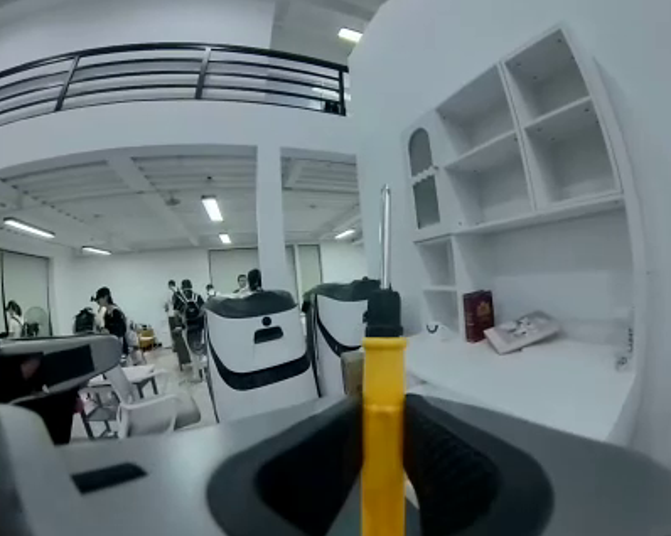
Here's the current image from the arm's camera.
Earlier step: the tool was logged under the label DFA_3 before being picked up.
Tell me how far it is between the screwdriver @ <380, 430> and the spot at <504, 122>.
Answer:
55.0 in.
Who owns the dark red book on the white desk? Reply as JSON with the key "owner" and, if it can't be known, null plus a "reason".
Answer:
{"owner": null, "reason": "The photo can't show who owns the book."}
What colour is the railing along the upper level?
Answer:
The railing is black.
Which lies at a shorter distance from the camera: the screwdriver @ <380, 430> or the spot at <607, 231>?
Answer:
The screwdriver @ <380, 430>.
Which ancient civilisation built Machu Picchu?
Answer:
The Inca
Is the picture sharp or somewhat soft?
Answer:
Somewhat soft and grainy
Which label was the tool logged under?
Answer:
The tool was logged under the label DFA_3.
